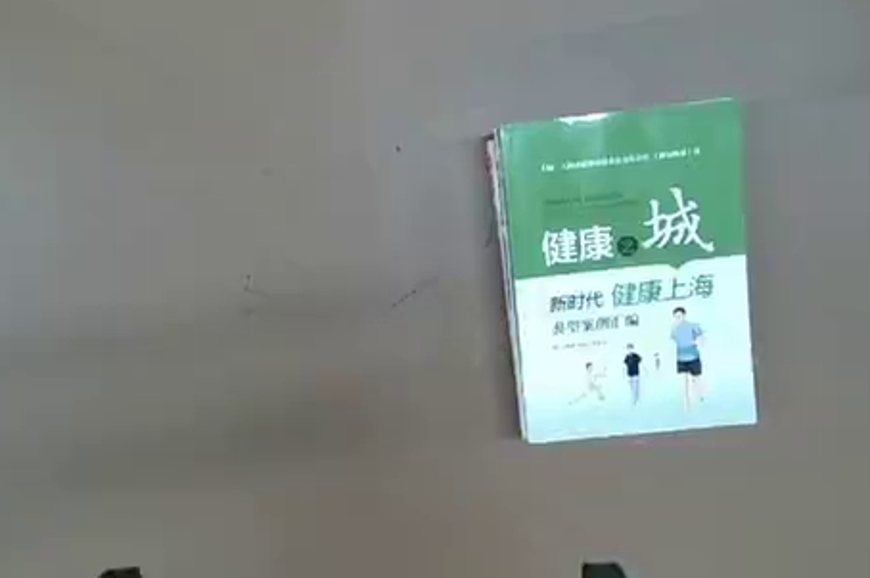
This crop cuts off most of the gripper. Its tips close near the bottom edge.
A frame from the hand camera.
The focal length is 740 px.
> how far till the fingertips are even with the book at (619,205)
(Unit: cm) Number only.
39.4
> How far to the left or right of where the gripper is pointing is the book at (619,205) (cm)? Number only. Positive means right.
15.8
> Is it an upward or downward move in the gripper's image to point at the book at (619,205)?
up
